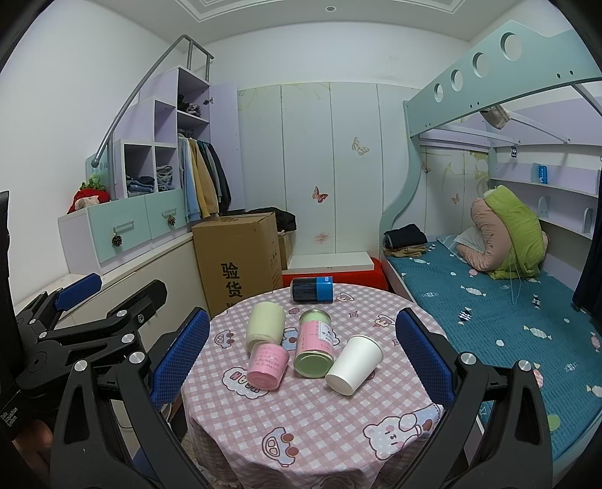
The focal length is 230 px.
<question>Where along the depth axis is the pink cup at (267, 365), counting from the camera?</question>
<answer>13 inches.</answer>
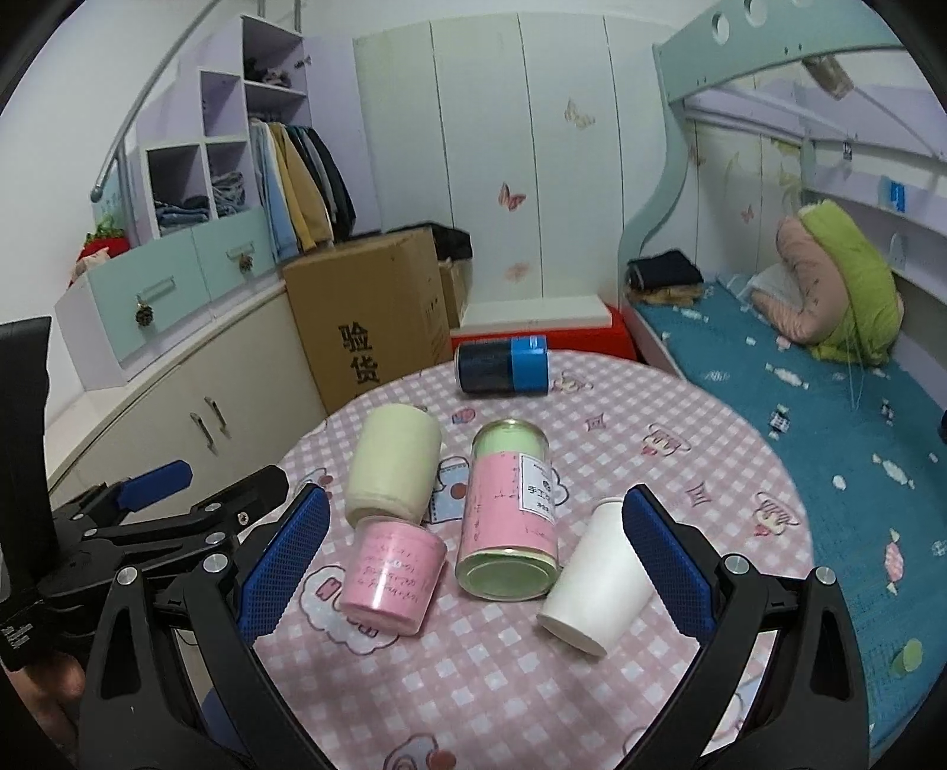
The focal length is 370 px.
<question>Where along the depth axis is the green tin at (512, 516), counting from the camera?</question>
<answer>9 inches.</answer>
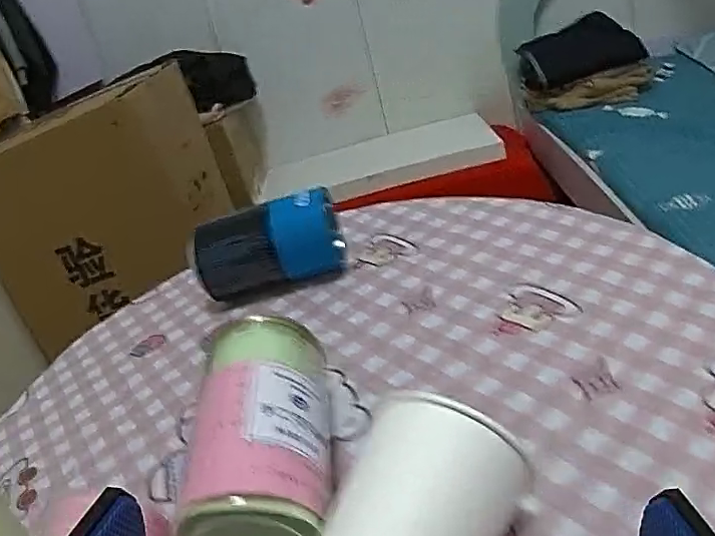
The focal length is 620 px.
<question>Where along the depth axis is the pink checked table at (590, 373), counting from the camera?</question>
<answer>13 inches.</answer>
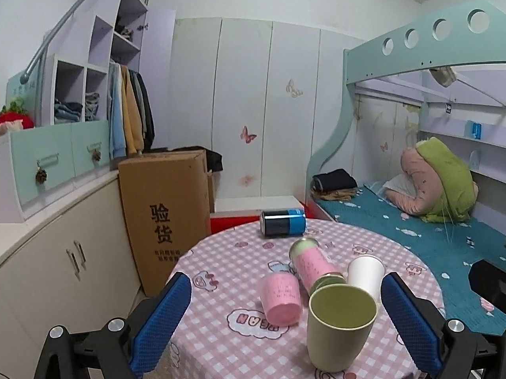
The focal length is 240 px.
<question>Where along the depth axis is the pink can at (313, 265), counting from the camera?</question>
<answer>16 inches.</answer>
